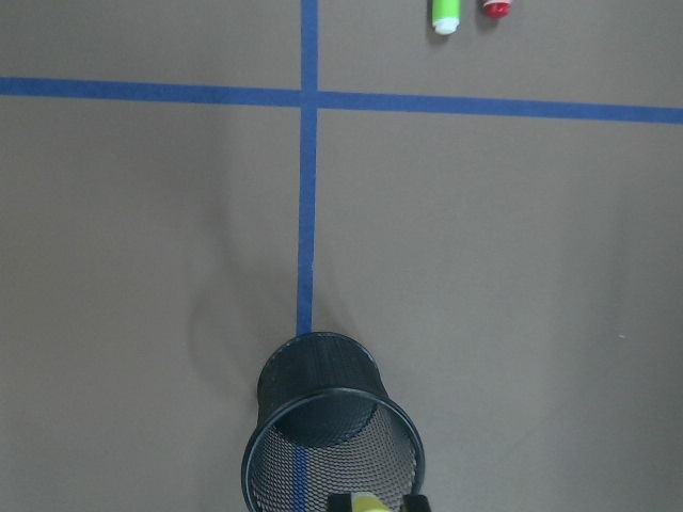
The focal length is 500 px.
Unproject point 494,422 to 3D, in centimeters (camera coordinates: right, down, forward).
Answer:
(11.4, 12.3, 36.9)

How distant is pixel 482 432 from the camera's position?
0.369 meters

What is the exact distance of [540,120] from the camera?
33.4 cm

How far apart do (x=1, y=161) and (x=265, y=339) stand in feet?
0.639

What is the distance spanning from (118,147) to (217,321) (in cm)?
12.5

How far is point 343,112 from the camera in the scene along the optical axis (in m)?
0.317

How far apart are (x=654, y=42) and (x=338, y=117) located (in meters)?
0.223

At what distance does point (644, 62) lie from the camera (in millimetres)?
336

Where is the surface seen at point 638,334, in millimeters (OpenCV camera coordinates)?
(223, 57, 371)

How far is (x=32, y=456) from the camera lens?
32.9 cm

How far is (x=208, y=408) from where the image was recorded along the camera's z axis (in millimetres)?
339

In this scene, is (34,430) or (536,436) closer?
(34,430)

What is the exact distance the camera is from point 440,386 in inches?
14.12

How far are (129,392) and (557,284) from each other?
0.306m

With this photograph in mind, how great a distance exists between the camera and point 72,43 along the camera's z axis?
0.957ft

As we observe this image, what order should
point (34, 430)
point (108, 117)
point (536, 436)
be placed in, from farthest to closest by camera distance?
1. point (536, 436)
2. point (34, 430)
3. point (108, 117)

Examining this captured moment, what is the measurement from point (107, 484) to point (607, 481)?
37.4 centimetres

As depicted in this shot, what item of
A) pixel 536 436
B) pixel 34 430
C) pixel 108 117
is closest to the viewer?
pixel 108 117

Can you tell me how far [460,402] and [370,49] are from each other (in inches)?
9.94

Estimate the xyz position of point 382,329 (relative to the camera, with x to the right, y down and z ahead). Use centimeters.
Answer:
(2.9, 5.0, 34.6)

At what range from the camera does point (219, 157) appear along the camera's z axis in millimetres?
313

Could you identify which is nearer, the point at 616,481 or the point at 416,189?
the point at 416,189

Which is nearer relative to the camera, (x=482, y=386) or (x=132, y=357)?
(x=132, y=357)
